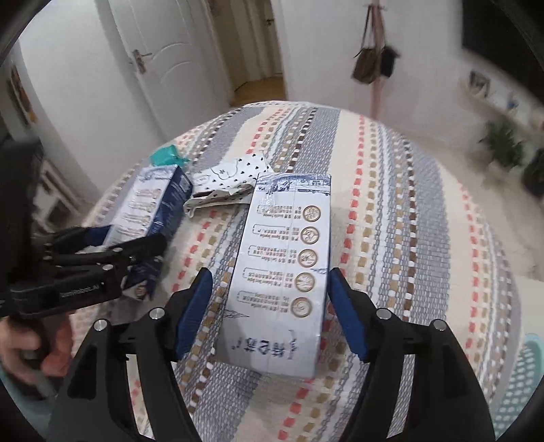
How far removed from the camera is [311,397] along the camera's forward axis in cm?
10.3

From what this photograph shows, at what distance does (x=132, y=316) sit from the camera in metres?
0.15

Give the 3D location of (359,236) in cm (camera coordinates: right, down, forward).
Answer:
(7.0, 1.2, 15.8)

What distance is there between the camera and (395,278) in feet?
0.44

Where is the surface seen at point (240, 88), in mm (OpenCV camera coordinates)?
(-440, -1841, 2455)

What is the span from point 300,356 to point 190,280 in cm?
11.3

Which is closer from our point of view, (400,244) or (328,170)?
(400,244)

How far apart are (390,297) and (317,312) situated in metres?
0.07

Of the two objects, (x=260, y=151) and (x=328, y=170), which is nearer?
(x=328, y=170)

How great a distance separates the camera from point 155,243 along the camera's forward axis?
0.486 feet

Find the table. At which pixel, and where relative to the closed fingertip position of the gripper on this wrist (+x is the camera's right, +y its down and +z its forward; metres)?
(425, 204), offset (0.143, -0.052, 0.028)

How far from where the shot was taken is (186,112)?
4.900 feet

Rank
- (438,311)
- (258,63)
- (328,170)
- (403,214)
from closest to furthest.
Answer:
(438,311) → (403,214) → (328,170) → (258,63)

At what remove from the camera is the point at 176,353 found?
0.06m

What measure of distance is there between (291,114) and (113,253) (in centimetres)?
27.4

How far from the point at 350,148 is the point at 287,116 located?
11.4 centimetres

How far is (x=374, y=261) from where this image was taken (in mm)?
145

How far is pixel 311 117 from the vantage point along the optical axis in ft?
0.84
